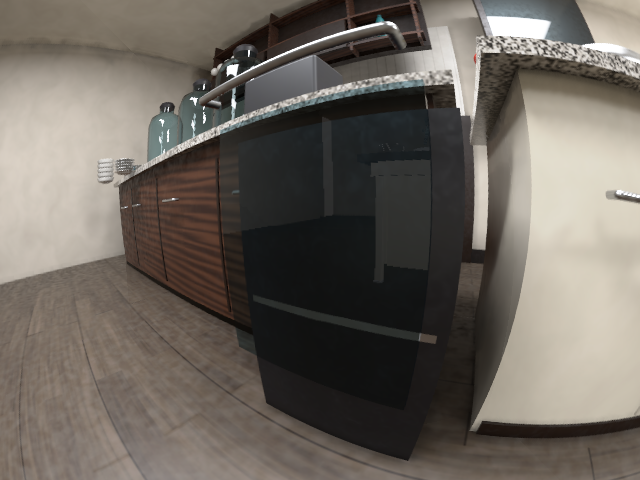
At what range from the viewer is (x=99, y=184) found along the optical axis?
224.8 cm

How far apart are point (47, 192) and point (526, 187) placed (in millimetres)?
3901

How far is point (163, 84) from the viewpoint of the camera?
2.741 meters

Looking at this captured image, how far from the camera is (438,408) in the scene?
1.809 feet

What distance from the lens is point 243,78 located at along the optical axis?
295 millimetres

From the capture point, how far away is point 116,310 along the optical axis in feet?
3.671

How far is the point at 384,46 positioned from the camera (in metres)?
1.648

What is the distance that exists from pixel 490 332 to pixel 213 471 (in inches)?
33.15

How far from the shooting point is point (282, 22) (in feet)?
6.713

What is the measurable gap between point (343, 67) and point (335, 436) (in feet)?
9.900

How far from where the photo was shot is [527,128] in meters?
0.313

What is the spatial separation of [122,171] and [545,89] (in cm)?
224.4

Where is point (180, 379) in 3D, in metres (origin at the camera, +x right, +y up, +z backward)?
(-0.493, -0.493, -0.682)

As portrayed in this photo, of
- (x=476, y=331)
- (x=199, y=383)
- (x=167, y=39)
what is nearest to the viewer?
(x=199, y=383)

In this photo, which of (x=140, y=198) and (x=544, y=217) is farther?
(x=140, y=198)

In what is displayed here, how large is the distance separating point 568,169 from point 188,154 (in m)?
1.427

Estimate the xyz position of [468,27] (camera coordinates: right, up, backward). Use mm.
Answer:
(1484, 2123, -1496)

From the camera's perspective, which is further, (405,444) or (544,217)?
(405,444)

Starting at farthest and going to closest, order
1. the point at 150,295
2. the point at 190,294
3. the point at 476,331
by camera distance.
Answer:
the point at 150,295, the point at 190,294, the point at 476,331

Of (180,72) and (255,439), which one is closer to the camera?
(255,439)

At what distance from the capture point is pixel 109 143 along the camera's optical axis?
226.7 cm

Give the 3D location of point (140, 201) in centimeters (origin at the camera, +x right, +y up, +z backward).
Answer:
(-143.1, 30.7, -159.9)

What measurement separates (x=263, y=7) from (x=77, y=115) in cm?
269.7
